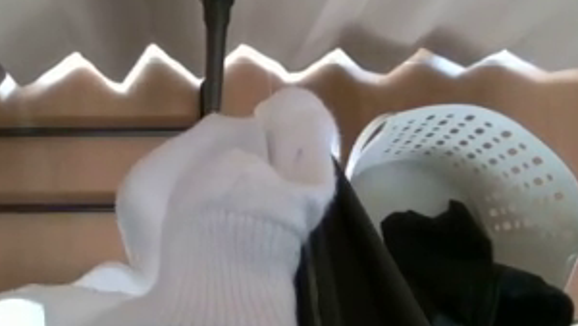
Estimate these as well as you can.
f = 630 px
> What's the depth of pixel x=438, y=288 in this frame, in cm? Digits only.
105.7
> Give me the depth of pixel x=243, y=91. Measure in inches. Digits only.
55.2
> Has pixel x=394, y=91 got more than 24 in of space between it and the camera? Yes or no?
Yes
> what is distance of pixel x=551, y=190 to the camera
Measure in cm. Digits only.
114.8
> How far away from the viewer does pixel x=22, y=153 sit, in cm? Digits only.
130.3
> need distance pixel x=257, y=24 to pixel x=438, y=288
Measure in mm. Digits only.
608
